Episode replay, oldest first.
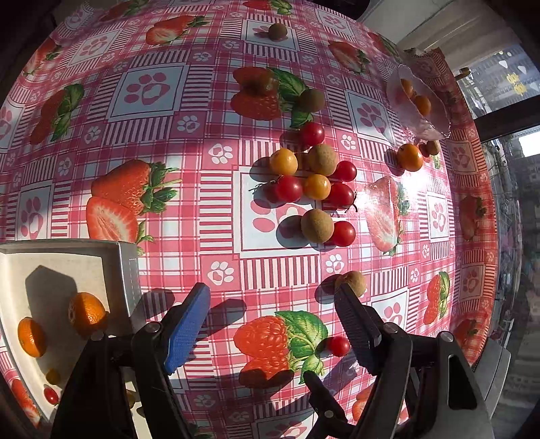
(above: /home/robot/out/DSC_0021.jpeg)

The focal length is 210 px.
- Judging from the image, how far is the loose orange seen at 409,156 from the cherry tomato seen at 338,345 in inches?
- About 8.7 inches.
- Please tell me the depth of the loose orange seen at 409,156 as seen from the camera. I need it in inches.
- 7.7 inches from the camera.
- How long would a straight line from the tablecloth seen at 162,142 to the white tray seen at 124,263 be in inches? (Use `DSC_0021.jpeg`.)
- ~4.0 inches
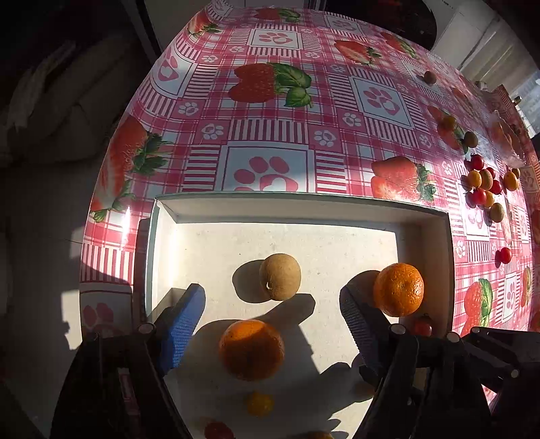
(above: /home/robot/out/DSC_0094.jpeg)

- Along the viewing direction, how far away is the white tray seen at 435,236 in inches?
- 5.3 inches or so.
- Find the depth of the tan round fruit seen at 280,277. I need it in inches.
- Close to 4.6 inches.
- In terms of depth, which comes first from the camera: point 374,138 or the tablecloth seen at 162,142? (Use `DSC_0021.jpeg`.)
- The nearer one is the tablecloth seen at 162,142.
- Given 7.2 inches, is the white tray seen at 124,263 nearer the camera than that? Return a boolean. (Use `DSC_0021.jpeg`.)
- true
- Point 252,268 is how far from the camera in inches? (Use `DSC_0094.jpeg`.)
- 5.5 inches, roughly.
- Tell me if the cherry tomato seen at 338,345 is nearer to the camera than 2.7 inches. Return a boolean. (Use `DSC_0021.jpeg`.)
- false
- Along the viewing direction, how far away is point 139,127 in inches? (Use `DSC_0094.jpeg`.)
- Point 139,127 sits about 5.3 inches away.
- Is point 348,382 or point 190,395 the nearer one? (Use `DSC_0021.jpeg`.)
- That would be point 190,395.
